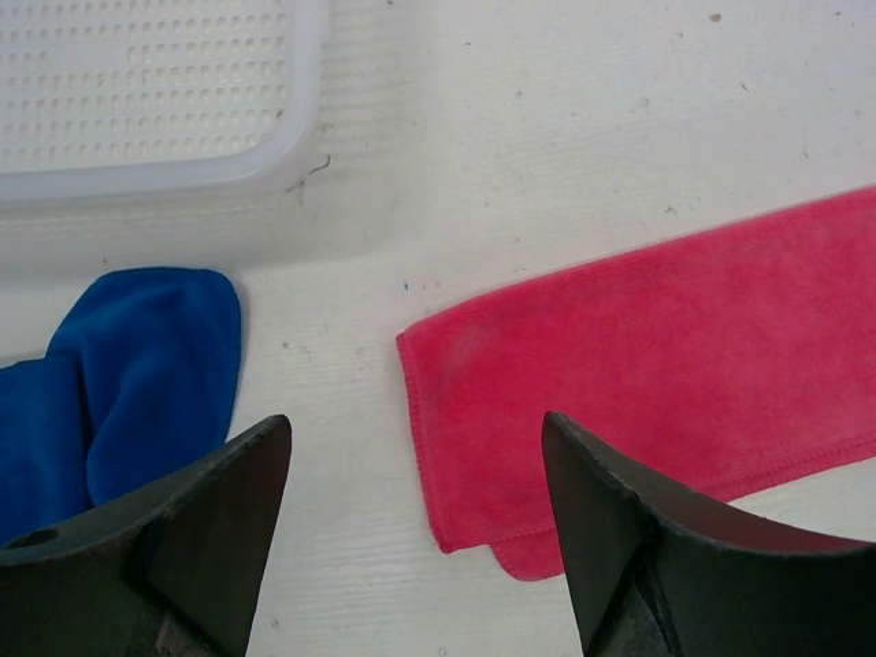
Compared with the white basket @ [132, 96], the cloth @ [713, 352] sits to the right in the photo.
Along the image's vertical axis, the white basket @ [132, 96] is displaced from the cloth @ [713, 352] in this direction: up.
